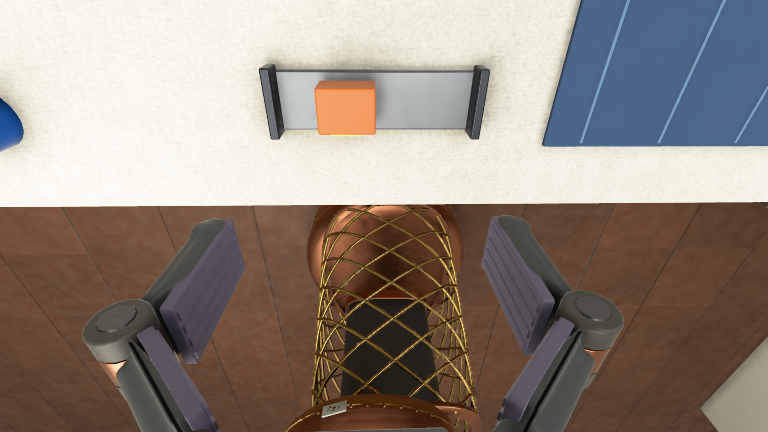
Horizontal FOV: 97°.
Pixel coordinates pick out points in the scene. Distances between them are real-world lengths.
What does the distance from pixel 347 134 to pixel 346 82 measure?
1.96 inches

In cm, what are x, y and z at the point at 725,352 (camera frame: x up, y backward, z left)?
(-72.9, -183.0, -182.4)

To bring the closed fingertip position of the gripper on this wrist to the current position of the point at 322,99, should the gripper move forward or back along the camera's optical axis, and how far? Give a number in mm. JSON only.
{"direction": "forward", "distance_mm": 179}

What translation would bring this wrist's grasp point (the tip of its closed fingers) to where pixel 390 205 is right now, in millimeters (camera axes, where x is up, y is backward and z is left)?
(42, -893, -27)

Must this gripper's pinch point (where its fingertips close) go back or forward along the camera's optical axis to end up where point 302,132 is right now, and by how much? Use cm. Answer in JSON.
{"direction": "forward", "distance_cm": 24.4}

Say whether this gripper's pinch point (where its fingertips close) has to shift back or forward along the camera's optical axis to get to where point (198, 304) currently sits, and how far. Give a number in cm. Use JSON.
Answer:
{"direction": "back", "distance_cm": 3.4}

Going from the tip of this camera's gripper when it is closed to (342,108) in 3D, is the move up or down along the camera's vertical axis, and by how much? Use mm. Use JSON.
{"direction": "up", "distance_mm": 111}

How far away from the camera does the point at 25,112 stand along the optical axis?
1.181 feet

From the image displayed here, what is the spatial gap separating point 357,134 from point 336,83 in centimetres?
5.1

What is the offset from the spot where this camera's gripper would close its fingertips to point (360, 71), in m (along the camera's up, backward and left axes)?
(0.154, -0.205, 0.016)

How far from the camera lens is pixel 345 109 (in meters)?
0.32

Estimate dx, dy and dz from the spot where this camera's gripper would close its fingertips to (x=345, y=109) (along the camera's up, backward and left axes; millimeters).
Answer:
(110, -185, 28)

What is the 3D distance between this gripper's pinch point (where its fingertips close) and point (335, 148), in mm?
274

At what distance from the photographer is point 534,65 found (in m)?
0.35

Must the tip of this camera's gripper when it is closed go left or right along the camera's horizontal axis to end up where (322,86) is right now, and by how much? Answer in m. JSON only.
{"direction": "left", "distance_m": 0.049}

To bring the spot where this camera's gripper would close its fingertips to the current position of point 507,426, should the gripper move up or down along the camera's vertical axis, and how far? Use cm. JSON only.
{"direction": "down", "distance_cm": 3.4}

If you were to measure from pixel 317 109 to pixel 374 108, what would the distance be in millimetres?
53

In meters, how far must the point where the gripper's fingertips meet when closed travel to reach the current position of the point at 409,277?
1.09

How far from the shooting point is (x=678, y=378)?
1.95m

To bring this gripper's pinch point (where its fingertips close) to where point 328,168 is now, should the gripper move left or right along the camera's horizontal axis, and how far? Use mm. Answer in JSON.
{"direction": "left", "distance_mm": 58}
